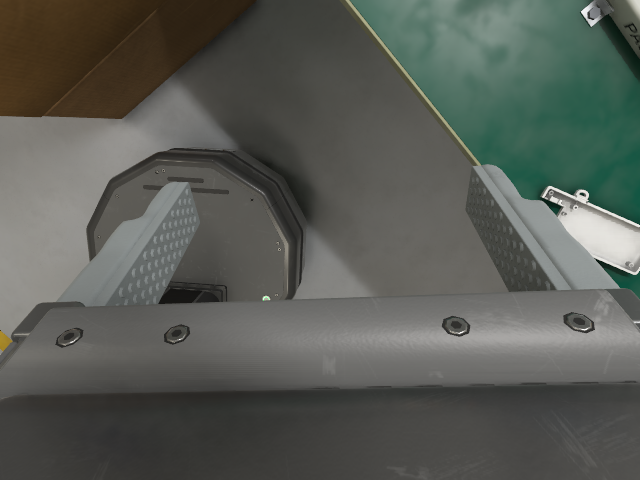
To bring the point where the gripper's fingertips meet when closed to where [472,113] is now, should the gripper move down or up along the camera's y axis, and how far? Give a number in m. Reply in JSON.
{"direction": "up", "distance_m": 0.095}

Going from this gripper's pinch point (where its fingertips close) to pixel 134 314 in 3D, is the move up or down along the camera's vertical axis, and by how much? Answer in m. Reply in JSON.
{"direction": "down", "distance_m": 0.033}

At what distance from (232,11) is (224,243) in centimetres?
56.8

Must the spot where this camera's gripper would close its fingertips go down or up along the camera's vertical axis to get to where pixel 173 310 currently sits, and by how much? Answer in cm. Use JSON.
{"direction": "down", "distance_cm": 3.2}

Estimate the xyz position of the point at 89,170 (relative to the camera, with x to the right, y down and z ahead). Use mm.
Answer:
(-675, -203, 1169)

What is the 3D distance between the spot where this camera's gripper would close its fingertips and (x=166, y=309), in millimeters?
96

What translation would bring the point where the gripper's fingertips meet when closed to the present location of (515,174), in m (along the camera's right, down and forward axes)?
(0.178, -0.043, 0.207)

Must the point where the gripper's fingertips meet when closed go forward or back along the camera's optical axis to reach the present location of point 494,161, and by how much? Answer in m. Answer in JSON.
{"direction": "forward", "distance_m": 0.205}

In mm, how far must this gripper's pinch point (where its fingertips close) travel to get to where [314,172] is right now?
980

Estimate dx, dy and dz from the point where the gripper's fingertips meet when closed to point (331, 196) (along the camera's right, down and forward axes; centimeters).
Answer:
(2.9, -10.6, 98.0)

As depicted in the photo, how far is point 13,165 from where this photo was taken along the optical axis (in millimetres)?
1181

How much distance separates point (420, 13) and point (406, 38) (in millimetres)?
22

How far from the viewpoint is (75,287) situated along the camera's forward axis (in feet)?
0.354

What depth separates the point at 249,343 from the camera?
0.071 metres

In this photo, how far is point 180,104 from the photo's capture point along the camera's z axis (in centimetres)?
110.1

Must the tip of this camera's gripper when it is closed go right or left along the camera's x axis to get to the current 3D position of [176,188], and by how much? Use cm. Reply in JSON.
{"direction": "left", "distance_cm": 5.9}

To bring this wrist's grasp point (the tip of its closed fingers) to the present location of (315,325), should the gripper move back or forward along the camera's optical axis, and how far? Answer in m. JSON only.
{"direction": "back", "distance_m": 0.090}

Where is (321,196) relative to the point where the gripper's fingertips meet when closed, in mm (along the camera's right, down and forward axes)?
(1, -107, 982)

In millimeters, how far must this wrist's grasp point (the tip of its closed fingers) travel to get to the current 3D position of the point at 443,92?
247
